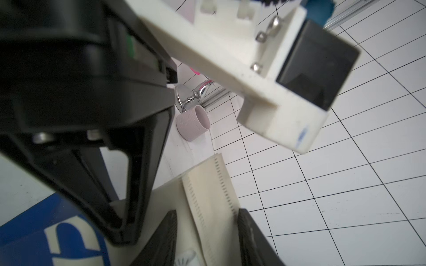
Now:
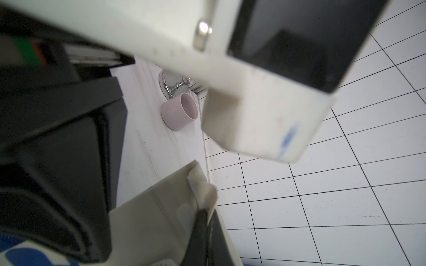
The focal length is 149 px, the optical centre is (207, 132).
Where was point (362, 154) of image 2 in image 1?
[370, 154]
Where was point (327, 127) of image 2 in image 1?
[332, 131]
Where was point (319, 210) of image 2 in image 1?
[336, 212]
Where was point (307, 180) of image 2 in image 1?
[321, 182]
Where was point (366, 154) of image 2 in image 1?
[374, 153]
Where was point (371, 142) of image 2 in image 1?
[377, 142]
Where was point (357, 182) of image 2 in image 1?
[369, 181]
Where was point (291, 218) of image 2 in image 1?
[309, 222]
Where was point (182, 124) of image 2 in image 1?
[196, 134]
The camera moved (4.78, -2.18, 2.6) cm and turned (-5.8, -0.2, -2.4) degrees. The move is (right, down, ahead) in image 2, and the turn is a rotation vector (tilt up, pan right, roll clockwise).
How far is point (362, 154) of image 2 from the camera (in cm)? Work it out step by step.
Same point in image 1: (370, 154)
Lens distortion: small
With the camera's turn undone = (370, 154) rotated by (5.8, 0.2, 2.4) degrees = (368, 146)
Parallax in y = 146 − 154 = -8 px, too small to triangulate
Estimated depth ≈ 40.2 cm
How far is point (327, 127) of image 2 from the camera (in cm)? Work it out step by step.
Same point in image 1: (332, 131)
Lens distortion: small
With the camera's turn undone = (332, 131) rotated by (5.8, 0.2, 2.4) degrees = (334, 121)
Parallax in x = 334 − 327 = 7 px, too small to triangulate
Estimated depth ≈ 46.2 cm
